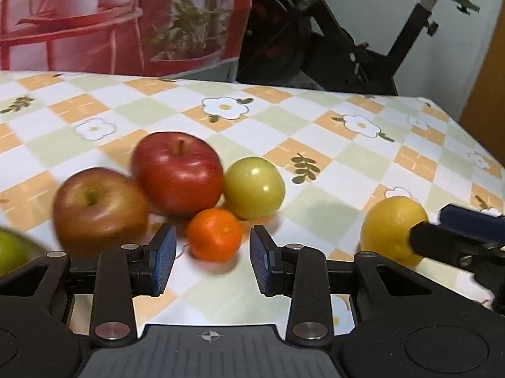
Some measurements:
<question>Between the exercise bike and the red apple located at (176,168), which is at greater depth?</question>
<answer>exercise bike</answer>
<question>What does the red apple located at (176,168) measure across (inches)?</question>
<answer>2.4</answer>
